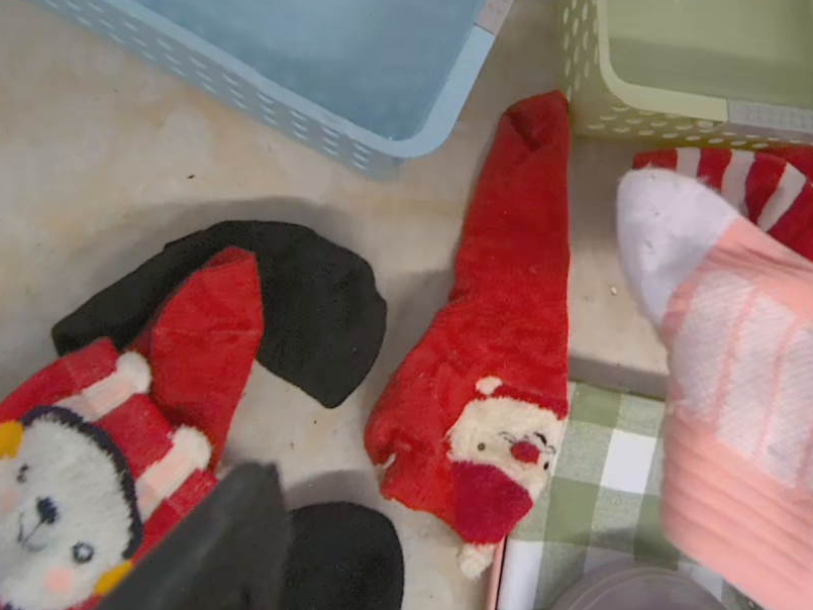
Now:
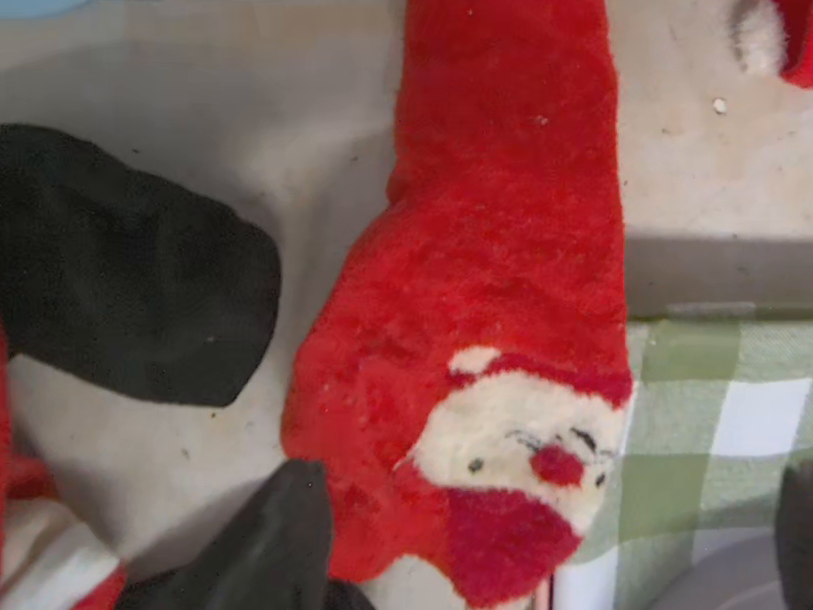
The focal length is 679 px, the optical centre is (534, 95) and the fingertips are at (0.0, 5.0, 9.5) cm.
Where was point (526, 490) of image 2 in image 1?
[505, 469]
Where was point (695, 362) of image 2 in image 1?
[596, 414]
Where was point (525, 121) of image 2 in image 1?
[524, 270]
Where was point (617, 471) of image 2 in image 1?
[550, 481]
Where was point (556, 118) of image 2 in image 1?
[539, 271]
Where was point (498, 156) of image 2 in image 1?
[509, 284]
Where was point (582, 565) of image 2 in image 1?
[524, 541]
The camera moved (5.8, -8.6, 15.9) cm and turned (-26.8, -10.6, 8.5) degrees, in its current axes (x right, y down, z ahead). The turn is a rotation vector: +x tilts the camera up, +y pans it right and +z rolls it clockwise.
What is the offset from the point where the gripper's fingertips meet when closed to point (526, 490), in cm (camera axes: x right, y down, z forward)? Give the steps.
Match in image 1: (505, 469)
Lens distortion: small
Corrected for the turn = (505, 469) rotated by (26.8, 10.6, -8.5) degrees = (656, 113)
Disparity in y = 113 − 490 = -377 px
Pixels from centre = 113 − 95 = 18 px
Depth = (focal length × move down − pixels from centre × move ahead) / disparity = (679 × (-8.6) − 18 × 15.9) / (-377) = (-5839.4 − 286.2) / (-377) = -6125.6 / (-377) = 16.2 cm
Right of the camera ≈ -0.2 cm
Down from the camera ≈ 8.7 cm
From the fingertips = (right, down, depth) − fingertips = (-0.2, 8.7, 16.2) − (0.0, 5.0, 9.5) = (-0.2, 3.7, 6.7) cm
Between the fingers? no
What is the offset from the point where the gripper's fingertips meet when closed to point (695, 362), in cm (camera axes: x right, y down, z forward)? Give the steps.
Match in image 1: (596, 414)
Lens distortion: small
Corrected for the turn = (596, 414) rotated by (26.8, 10.6, -8.5) degrees = (738, 60)
Disparity in y = 60 − 362 = -302 px
Pixels from centre = 60 − 95 = -35 px
Depth = (focal length × move down − pixels from centre × move ahead) / disparity = (679 × (-8.6) − (-35) × 15.9) / (-302) = (-5839.4 − (-556.5)) / (-302) = -5282.9 / (-302) = 17.5 cm
Right of the camera ≈ 4.1 cm
Down from the camera ≈ 6.4 cm
From the fingertips = (right, down, depth) − fingertips = (4.1, 6.4, 17.5) − (0.0, 5.0, 9.5) = (4.1, 1.4, 8.0) cm
Between the fingers? no
